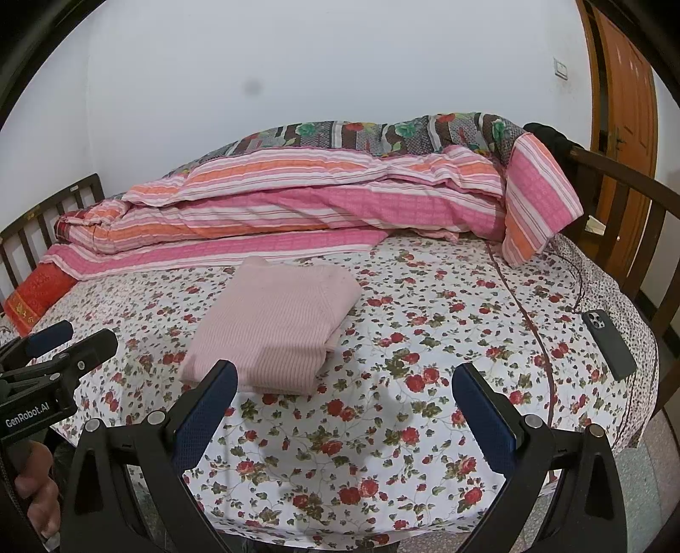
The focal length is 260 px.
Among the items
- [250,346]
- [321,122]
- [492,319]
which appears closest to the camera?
[250,346]

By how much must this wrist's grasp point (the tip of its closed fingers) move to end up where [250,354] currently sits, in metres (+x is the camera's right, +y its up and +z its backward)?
(-0.104, -0.034, -0.137)

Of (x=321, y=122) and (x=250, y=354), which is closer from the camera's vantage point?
(x=250, y=354)

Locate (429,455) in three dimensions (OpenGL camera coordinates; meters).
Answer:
(0.088, -0.173, -0.223)

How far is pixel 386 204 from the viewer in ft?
1.831

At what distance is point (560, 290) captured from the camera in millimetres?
394

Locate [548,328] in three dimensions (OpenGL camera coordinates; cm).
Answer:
(32.4, -6.2, -32.3)

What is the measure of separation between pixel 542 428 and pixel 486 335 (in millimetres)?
300

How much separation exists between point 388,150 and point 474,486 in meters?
0.728

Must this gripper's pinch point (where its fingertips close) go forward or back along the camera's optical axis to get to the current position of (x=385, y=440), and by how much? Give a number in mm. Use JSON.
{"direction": "forward", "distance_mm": 106}

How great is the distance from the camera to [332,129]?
632 mm

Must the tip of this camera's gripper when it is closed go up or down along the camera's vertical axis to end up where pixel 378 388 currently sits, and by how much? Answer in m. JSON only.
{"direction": "down", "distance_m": 0.073}

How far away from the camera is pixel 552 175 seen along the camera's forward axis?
0.388 metres

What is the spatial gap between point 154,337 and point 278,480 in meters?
0.312

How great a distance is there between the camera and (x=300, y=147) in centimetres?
60.4

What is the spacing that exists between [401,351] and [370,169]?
0.427 metres

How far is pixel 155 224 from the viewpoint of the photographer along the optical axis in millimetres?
583

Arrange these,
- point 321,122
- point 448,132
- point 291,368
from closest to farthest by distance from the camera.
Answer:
point 291,368 < point 448,132 < point 321,122

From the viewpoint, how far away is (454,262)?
51.4 centimetres

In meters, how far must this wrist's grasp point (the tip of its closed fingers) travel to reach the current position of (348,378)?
0.172

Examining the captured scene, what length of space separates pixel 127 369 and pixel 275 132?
27.01 inches

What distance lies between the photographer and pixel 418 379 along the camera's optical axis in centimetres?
27.7

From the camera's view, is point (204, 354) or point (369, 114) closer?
point (204, 354)

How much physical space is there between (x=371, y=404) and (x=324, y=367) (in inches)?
2.92

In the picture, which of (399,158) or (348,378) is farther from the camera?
(399,158)

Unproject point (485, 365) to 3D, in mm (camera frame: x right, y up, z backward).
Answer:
(173, -94, -281)

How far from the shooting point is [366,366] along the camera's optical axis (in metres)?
0.298
